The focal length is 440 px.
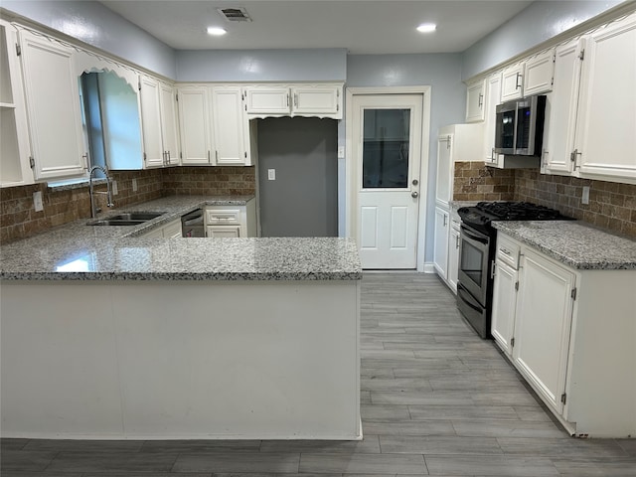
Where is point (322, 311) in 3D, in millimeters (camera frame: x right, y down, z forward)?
(21, 343, 2078)

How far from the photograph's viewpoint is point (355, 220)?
5.22m

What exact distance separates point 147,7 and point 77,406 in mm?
2671

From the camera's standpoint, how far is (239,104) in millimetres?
4594

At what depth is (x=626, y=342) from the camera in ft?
7.09

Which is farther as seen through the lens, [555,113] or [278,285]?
[555,113]

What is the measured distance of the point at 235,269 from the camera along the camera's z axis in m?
2.00

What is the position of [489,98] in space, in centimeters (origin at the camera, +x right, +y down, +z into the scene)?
(159, -130, 410)

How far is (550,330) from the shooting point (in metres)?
2.39

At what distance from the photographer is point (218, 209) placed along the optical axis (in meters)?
4.61

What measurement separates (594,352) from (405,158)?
331 centimetres

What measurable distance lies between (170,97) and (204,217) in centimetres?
125

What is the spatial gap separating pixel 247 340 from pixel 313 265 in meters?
0.49

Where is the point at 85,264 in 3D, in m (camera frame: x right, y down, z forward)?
(-1.12, 0.13, 2.12)

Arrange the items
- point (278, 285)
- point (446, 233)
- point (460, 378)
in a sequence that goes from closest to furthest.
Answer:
point (278, 285) < point (460, 378) < point (446, 233)

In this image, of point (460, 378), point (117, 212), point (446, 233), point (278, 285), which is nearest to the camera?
point (278, 285)

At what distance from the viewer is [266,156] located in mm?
5293

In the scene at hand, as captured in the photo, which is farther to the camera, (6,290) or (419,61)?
(419,61)

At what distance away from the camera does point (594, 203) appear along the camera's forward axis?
3062 millimetres

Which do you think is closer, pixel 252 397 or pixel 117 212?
pixel 252 397

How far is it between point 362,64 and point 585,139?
282 cm

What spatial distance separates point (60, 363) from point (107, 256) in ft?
1.83

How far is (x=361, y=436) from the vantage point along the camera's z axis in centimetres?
222
